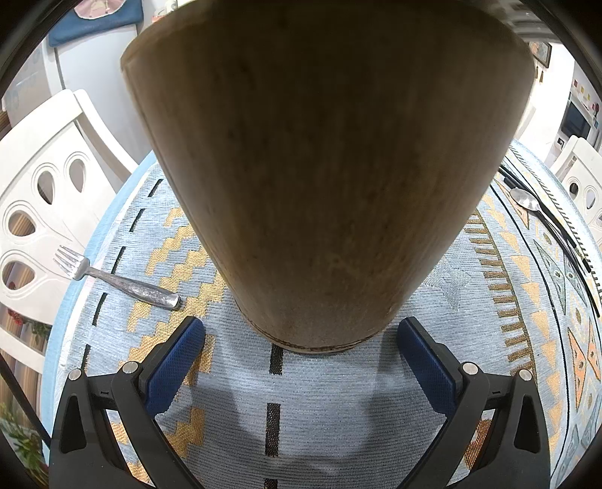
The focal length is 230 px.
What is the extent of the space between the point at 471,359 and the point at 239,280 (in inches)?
5.15

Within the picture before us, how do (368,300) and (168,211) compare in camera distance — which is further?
(168,211)

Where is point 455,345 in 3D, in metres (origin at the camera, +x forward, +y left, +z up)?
(0.100, -0.088, -0.053)

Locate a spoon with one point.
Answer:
[524, 199]

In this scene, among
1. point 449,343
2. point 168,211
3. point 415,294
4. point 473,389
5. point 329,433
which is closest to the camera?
point 473,389

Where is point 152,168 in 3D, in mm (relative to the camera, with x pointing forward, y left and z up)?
(201, 158, 90)

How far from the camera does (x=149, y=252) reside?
0.14m

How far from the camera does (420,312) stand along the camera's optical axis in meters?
0.11

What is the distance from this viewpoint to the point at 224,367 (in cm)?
9.9

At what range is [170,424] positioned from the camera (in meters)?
0.08

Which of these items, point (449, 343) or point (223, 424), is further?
point (449, 343)

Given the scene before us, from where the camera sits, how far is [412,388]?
9.0 cm

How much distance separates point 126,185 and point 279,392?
9.80 inches

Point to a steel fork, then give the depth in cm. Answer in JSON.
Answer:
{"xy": [116, 280], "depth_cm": 12.3}

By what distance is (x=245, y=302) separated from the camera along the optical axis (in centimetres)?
8.3

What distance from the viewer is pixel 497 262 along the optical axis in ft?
0.43

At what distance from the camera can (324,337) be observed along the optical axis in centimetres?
8.5

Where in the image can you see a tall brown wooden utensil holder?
[319,169]

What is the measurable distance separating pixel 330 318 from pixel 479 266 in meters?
0.14

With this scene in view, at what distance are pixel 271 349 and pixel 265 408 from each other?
0.099 ft
